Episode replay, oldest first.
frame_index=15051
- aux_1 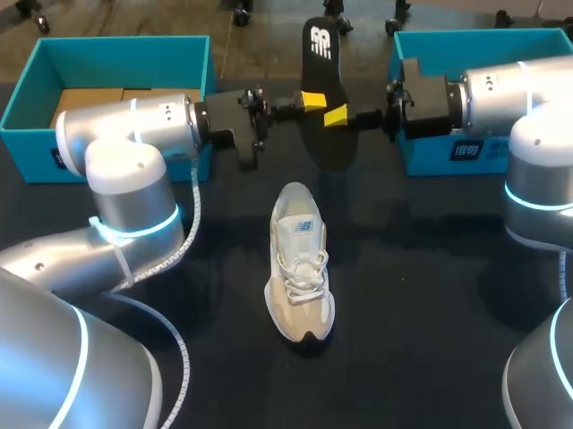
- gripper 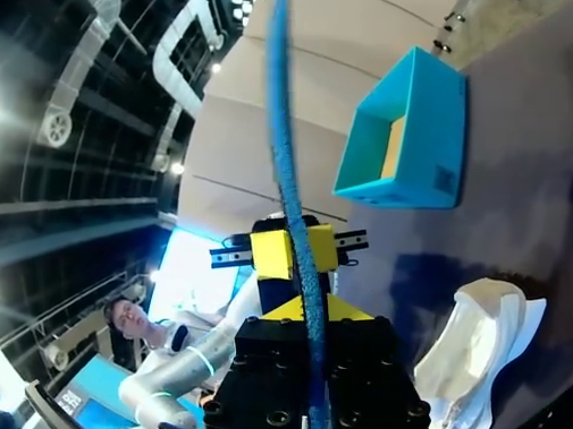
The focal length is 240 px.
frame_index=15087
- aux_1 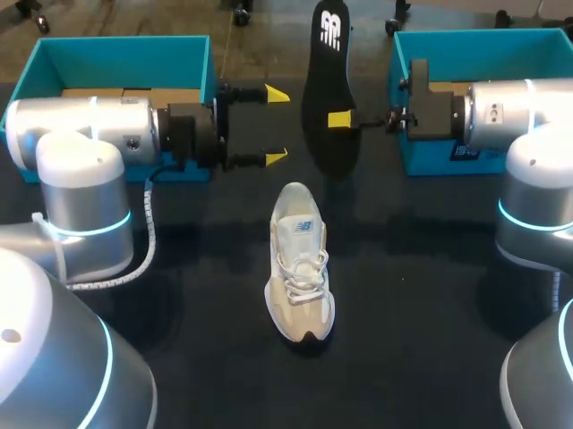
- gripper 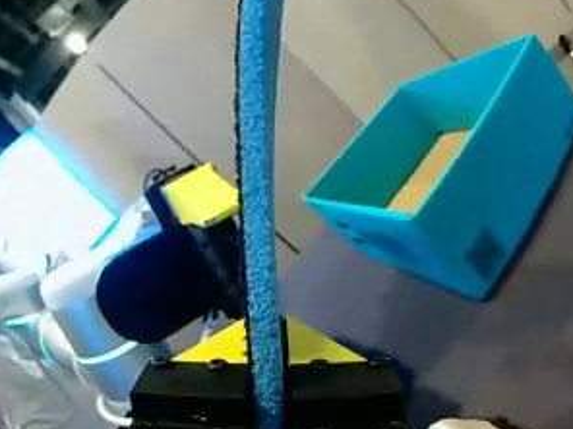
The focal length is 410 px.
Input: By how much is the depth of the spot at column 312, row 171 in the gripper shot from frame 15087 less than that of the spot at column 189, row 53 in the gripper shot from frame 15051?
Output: 2.45 meters
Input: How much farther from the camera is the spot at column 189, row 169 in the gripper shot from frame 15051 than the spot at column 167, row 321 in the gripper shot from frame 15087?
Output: 1.62 meters
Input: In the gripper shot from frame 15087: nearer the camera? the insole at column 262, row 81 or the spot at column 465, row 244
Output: the insole at column 262, row 81
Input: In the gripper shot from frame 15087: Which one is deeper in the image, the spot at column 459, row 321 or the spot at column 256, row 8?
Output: the spot at column 459, row 321
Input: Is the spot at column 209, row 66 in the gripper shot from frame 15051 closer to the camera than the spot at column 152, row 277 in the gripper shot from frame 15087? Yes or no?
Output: no
